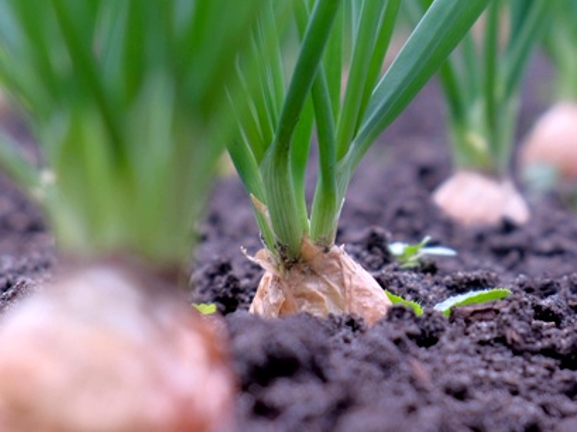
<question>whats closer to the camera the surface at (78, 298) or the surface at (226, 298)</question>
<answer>The surface at (78, 298), by the look of it.</answer>
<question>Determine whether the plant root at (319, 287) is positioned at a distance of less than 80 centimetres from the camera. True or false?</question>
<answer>True</answer>
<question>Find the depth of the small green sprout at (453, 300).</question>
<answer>About 43.1 centimetres.</answer>
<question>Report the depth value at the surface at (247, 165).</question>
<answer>Roughly 41.8 centimetres from the viewpoint.</answer>
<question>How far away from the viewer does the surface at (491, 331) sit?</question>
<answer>It's about 41.4 centimetres away.</answer>
